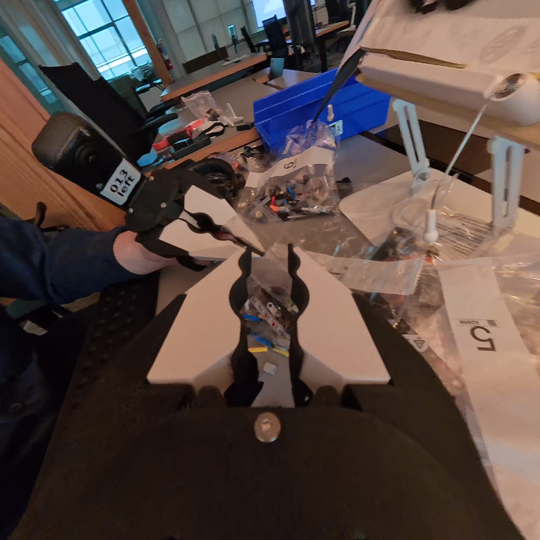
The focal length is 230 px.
> Point (439,87) vs point (8,503), which is nearer the lens?
Point (439,87)
> Point (234,140) vs point (62,106), which is nearer the lens?
Point (234,140)
> Point (444,58) vs point (274,78), which is nearer the lens?
Point (444,58)
> Please determine how far apart point (234,140) and point (444,58) are. In mm, please.
625 millimeters
> Estimate depth: point (450,266). In mm, please.
216 millimeters
